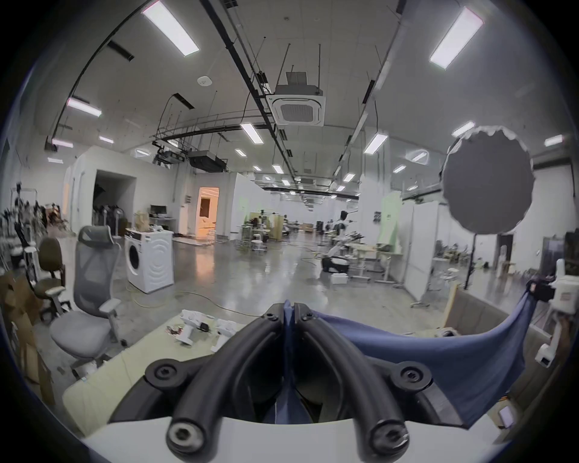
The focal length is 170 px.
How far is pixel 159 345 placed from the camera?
61.1 cm

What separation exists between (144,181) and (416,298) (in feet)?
29.373

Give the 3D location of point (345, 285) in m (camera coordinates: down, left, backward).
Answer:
(1.123, -1.189, -3.394)

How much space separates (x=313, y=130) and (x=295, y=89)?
446.8cm

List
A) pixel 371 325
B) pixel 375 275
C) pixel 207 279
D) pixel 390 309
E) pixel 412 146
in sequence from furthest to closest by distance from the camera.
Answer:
pixel 412 146
pixel 375 275
pixel 207 279
pixel 390 309
pixel 371 325

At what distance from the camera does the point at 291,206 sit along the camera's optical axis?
24.966 feet

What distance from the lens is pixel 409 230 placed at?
3129 mm

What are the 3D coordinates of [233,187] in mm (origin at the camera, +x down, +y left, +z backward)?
(-1883, 2356, -6820)

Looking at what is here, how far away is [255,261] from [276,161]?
502.9 centimetres

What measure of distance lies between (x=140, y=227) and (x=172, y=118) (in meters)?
6.419

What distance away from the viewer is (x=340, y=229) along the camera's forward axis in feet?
13.345

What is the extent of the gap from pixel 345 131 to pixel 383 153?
175.1cm

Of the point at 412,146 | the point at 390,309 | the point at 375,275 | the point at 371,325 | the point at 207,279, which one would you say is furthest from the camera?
the point at 412,146

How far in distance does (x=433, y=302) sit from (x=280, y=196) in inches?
269.83

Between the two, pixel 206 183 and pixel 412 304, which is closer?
pixel 412 304

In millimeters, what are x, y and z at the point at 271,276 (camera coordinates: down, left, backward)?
(949, 391, -3577)

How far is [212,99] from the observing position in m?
4.313

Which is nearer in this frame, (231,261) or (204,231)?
(231,261)

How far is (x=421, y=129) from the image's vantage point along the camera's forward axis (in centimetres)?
419.1

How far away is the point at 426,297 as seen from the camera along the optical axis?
251.4cm

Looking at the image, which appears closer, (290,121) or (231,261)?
(290,121)

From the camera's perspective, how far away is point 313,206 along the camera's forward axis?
24.639 feet

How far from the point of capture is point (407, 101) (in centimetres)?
324.1
